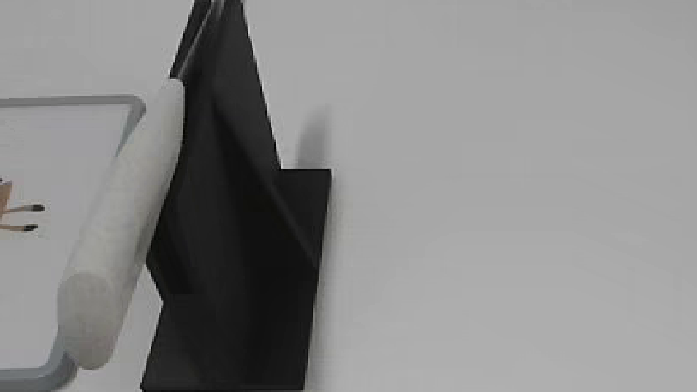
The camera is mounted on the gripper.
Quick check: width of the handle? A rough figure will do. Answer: I'd estimate 0.02 m.
